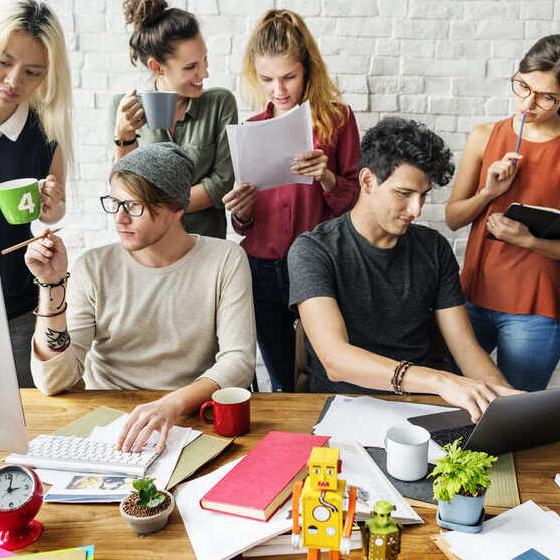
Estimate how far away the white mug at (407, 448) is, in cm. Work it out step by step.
Edges: (407, 422), (407, 481)
Physical span ≈ 11.7 cm
Span in pixels = 481 - 422 = 59 px
Focal length ≈ 670 px
Depth = focal length × physical span / span in pixels = 670 × 11.7 / 59 = 132.9 cm
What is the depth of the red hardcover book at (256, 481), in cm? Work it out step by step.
Edges: (201, 507), (327, 437)
Physical span ≈ 27.7 cm
Span in pixels = √((327 - 201)² + (507 - 437)²) = 144 px
Depth = focal length × physical span / span in pixels = 670 × 27.7 / 144 = 128.9 cm
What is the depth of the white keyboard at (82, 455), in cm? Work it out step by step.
Edges: (10, 454), (150, 467)
Physical span ≈ 28.6 cm
Span in pixels = √((150 - 10)² + (467 - 454)²) = 141 px
Depth = focal length × physical span / span in pixels = 670 × 28.6 / 141 = 135.9 cm
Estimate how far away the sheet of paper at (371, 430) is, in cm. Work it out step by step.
Edges: (314, 425), (441, 453)
Physical span ≈ 30.2 cm
Span in pixels = √((441 - 314)² + (453 - 425)²) = 130 px
Depth = focal length × physical span / span in pixels = 670 × 30.2 / 130 = 155.6 cm
